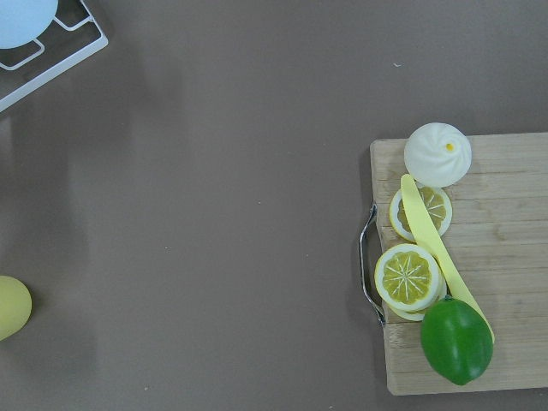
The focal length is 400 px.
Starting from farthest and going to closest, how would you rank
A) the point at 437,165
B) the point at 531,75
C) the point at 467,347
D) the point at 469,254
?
1. the point at 531,75
2. the point at 469,254
3. the point at 437,165
4. the point at 467,347

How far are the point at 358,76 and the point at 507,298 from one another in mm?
258

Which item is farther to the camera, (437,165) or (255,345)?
(255,345)

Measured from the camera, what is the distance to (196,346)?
380mm

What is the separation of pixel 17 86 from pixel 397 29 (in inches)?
15.64

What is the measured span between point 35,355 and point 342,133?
36.9 centimetres

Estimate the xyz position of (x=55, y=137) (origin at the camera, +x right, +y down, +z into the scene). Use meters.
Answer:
(-0.223, -0.072, 0.404)

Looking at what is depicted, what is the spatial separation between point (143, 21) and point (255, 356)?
36.0 centimetres

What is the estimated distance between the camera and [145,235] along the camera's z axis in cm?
39.2

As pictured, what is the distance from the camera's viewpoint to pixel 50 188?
1.307 ft

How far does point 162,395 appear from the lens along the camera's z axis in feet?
1.229

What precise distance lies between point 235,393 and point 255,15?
379 millimetres

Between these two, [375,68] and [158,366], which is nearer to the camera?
[158,366]

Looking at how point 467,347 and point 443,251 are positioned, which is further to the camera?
point 443,251

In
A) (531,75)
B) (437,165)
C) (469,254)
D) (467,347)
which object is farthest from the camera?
(531,75)

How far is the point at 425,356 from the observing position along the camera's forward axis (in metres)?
0.362

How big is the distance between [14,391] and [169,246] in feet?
0.653

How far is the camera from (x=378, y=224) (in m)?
0.382

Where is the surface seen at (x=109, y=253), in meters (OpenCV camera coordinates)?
(-0.162, 0.045, 0.390)

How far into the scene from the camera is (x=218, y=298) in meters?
0.385

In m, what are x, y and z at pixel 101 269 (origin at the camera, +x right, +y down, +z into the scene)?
(-0.169, 0.060, 0.389)

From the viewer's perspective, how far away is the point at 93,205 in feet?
1.299

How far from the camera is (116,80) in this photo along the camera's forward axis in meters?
0.411
